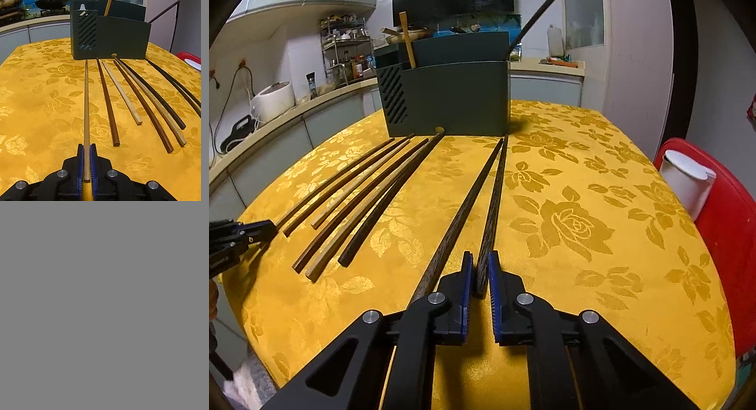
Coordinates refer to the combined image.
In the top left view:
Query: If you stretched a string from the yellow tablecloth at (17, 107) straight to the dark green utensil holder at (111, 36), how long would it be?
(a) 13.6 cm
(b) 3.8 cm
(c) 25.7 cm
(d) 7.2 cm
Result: (c) 25.7 cm
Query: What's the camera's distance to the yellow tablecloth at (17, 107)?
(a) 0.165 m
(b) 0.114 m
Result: (a) 0.165 m
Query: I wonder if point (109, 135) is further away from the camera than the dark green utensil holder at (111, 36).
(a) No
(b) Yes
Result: (a) No
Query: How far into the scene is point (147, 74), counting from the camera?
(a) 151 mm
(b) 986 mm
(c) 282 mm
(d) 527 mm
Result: (c) 282 mm
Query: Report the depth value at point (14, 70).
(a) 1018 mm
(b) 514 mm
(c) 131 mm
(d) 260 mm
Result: (d) 260 mm
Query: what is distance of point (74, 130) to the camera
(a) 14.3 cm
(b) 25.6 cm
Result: (a) 14.3 cm
